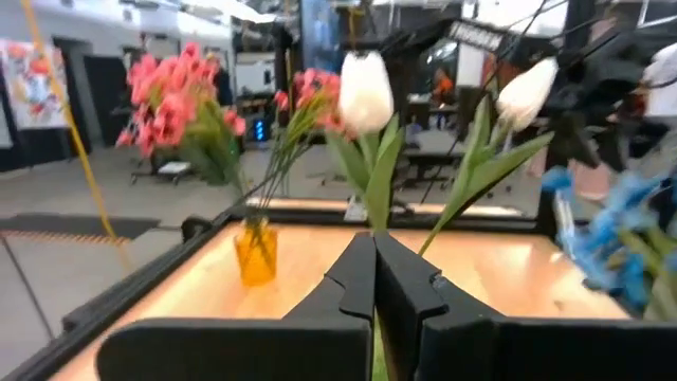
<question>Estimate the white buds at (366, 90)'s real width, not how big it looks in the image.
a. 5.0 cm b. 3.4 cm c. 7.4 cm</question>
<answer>b</answer>
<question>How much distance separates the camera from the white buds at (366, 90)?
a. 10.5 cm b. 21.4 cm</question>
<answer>b</answer>
